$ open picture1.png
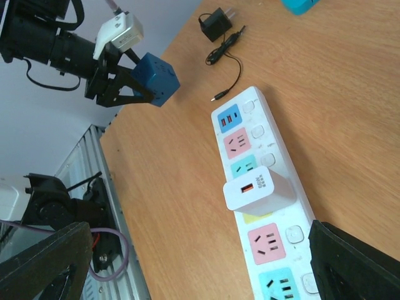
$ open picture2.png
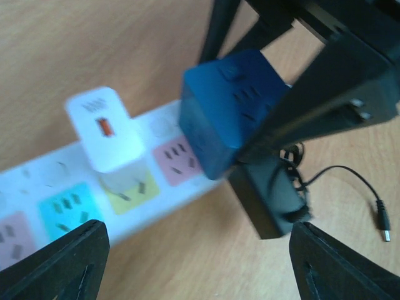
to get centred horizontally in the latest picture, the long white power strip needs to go right.
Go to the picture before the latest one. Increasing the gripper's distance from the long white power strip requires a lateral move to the left.
